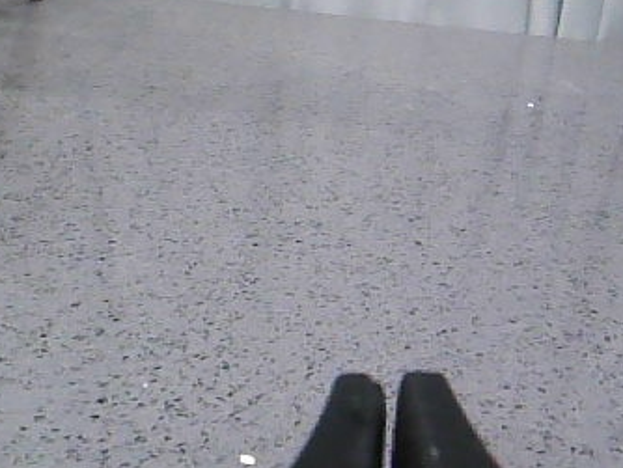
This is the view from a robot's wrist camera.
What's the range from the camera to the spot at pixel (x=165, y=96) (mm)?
It's roughly 529 mm from the lens.
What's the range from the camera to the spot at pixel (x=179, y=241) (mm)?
About 366 mm from the camera.
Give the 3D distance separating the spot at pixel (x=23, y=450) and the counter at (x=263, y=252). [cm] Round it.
About 13 cm apart.
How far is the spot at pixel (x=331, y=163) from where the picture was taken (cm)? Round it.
About 45 cm.
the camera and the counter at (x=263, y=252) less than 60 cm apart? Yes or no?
yes
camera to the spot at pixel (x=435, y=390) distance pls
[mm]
The spot at pixel (x=435, y=390) sits about 106 mm away.
